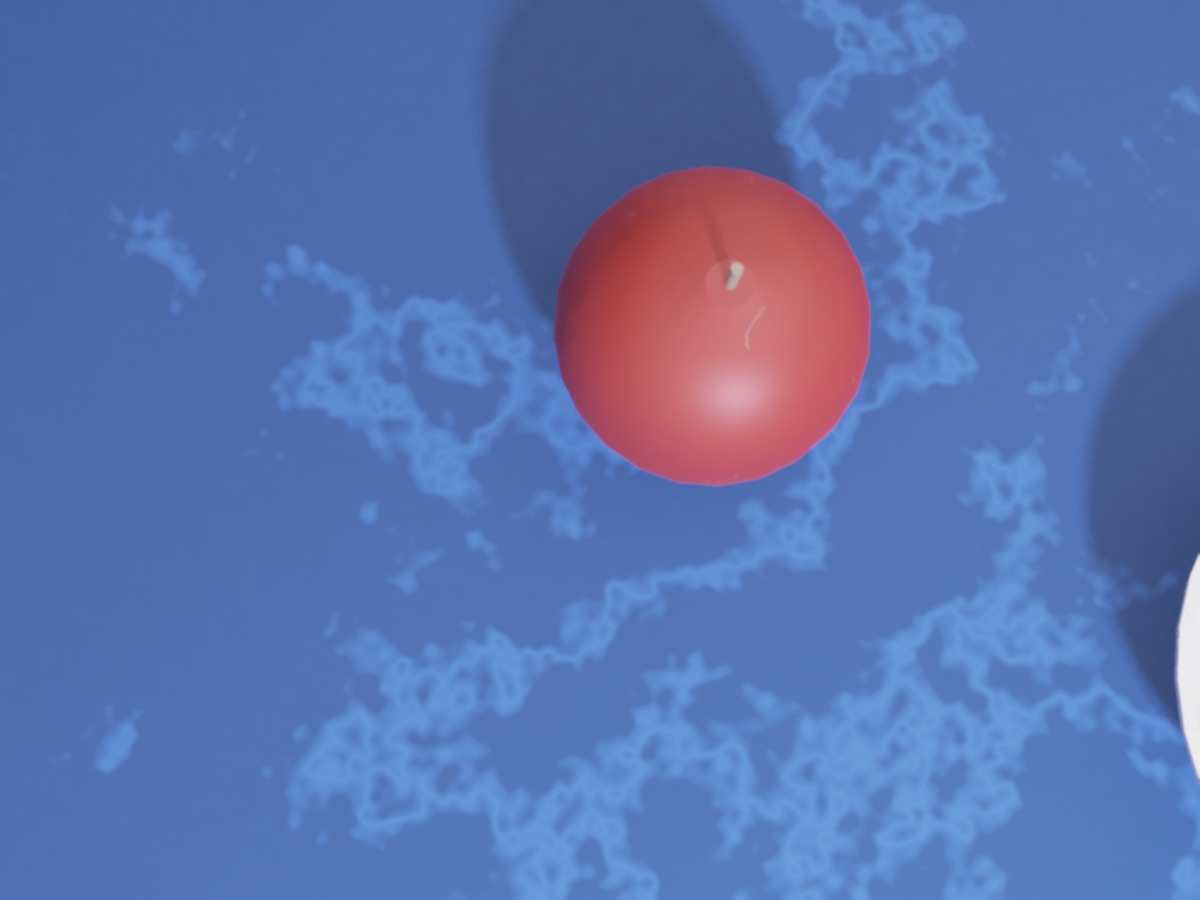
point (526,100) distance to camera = 35.9 centimetres.
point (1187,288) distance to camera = 35.6 centimetres.
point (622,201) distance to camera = 30.2 centimetres.
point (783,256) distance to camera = 28.4 centimetres.
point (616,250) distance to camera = 29.0 centimetres.
